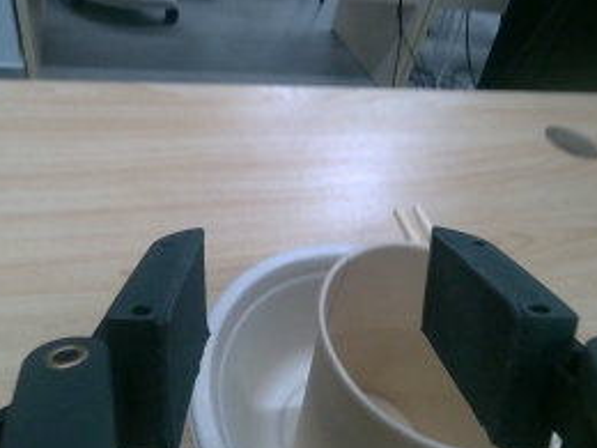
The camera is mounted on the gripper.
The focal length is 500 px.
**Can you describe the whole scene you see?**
Your two dark gripper fingers reach in from the bottom of the view, with a pale, open cup and a round white dish between them. Two thin, light-coloured sticks poke out behind the cup on a light wood-grain table that has a round grey spot near its right side. Beyond the table are a grey floor, some loose cables and part of what looks like a wheeled chair base.

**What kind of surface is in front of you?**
A light wood-grain tabletop.

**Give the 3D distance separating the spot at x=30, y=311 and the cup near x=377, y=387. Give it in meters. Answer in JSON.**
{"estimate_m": 0.152}

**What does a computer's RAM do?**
It temporarily holds the data and programs that the computer is currently using.

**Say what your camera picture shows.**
A pale cup and a white bowl or plate sit between two dark gripper fingers over a wood-grain table, with two thin light sticks just behind them.

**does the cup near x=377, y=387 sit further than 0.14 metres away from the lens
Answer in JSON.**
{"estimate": true}

